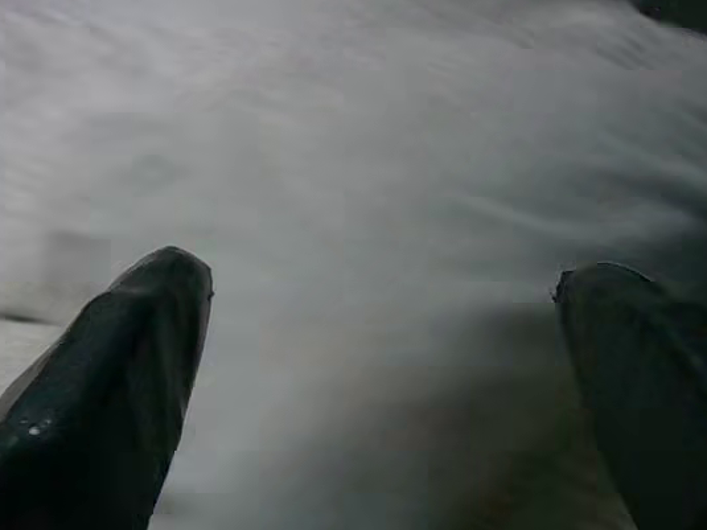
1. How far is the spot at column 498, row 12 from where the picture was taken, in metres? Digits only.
0.966
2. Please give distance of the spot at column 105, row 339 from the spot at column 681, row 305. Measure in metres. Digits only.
0.077
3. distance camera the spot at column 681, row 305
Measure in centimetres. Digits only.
7.5
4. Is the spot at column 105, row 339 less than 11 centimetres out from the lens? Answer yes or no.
Yes
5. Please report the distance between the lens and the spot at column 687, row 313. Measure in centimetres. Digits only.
7.3
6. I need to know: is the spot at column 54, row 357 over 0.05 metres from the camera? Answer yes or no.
Yes
